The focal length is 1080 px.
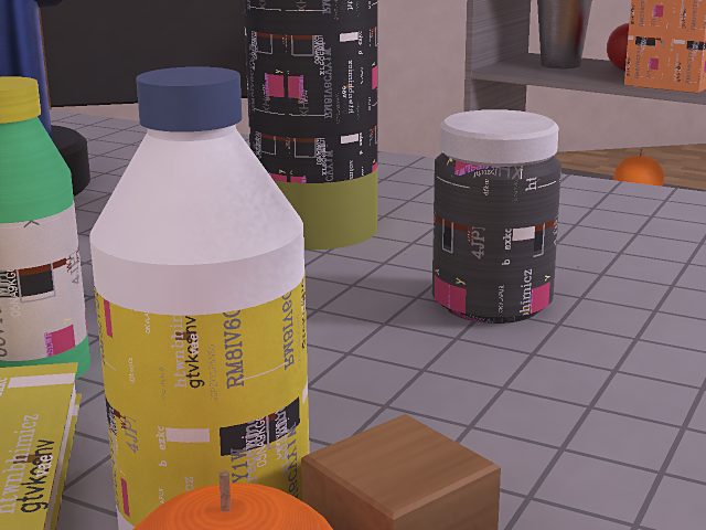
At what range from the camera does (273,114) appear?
0.603 m

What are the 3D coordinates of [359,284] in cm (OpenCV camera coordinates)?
(0.3, 1.0, 57.3)

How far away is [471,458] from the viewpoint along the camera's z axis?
0.323m

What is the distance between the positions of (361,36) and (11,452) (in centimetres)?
31.2

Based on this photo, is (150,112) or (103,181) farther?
(103,181)

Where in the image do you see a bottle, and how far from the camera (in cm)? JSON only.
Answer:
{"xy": [200, 304], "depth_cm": 30.4}

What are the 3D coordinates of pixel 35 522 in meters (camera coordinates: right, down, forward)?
(-0.101, 0.082, 0.341)

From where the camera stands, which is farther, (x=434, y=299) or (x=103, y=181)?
(x=103, y=181)

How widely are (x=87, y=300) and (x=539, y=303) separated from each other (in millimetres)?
230

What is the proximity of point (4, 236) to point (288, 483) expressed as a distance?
0.565 feet

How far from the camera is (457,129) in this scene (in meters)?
0.499

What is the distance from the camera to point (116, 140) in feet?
2.862

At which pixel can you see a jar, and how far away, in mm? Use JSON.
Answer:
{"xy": [495, 214], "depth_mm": 497}

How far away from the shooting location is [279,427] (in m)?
0.330

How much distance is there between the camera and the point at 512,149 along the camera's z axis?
0.489 meters

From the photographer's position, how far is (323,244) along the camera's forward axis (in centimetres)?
62.3

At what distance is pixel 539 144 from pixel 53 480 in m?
0.261

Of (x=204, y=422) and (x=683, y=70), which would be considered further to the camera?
(x=683, y=70)

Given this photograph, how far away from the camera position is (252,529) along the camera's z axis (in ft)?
0.853
